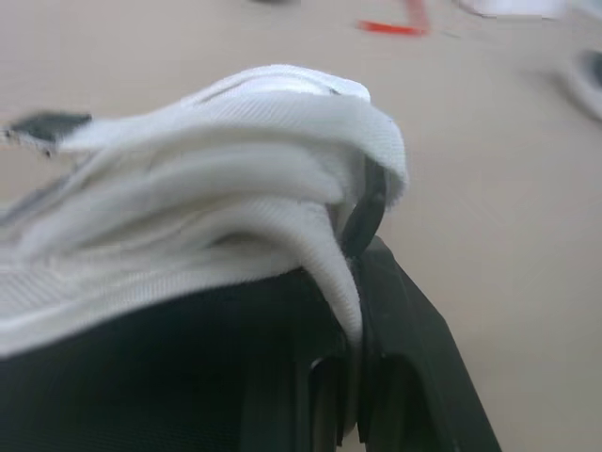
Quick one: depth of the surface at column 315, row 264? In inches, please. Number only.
2.4
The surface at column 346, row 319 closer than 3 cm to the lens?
no
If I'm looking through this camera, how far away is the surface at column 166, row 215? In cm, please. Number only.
6.5
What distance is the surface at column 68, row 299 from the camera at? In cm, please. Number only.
6.6
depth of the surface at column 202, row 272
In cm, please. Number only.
6.4
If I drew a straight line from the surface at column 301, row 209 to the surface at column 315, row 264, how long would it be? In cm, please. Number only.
0.9
